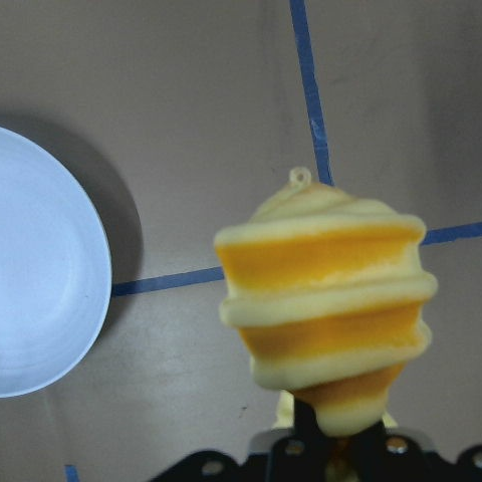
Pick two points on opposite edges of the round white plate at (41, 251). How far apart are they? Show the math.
Real size ≈ 17.4 cm
Edge pixels: (42, 149), (42, 387)
Size in the image = 387 - 149 = 238 px
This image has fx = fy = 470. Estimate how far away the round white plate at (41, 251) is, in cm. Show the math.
Depth = focal length * real size / size in the image = 470 * 17.4 / 238 = 34.4 cm
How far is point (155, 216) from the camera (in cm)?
34.8
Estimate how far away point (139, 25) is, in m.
0.325
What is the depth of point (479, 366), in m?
0.356
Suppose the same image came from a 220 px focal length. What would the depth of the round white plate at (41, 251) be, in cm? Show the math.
Depth = focal length * real size / size in the image = 220 * 17.4 / 238 = 16.1 cm
